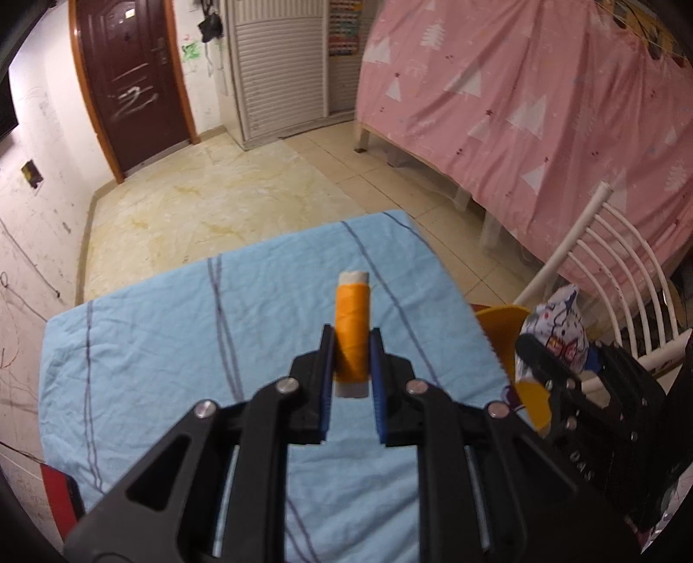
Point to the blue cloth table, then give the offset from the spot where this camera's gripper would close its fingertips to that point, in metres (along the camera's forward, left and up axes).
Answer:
(172, 329), offset (0.098, 0.186, -0.024)

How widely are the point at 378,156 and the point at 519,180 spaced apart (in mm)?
1095

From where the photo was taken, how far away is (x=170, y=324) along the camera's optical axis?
0.762 feet

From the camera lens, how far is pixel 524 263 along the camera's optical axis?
130.0cm

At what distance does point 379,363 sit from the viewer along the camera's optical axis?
0.302 ft

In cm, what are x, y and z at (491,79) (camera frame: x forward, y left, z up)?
(87.9, -66.3, 91.6)

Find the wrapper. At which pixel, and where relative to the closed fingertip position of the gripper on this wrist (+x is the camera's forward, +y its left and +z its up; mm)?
(558, 321), offset (-6, -126, 6)

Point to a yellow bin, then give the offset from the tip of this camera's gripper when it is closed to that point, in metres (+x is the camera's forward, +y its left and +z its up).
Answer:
(502, 321), offset (0.286, -0.271, -0.049)

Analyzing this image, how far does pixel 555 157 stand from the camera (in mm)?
815

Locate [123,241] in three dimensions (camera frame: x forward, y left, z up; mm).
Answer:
(1288, 1512, 219)

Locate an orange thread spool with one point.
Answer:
(353, 329)

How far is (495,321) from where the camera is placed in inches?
16.44

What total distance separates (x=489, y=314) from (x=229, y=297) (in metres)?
0.383

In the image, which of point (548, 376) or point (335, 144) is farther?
point (335, 144)

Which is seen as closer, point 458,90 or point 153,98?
point 458,90

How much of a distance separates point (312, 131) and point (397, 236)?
214.3cm

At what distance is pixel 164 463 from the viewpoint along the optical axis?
44 millimetres

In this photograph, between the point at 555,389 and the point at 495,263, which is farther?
the point at 495,263

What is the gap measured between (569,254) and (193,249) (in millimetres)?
1576

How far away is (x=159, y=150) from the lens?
180.7 cm

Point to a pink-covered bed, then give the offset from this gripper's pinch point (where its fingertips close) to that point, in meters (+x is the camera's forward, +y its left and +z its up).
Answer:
[540, 108], offset (0.649, -0.837, 0.762)

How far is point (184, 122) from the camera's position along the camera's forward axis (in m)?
1.794
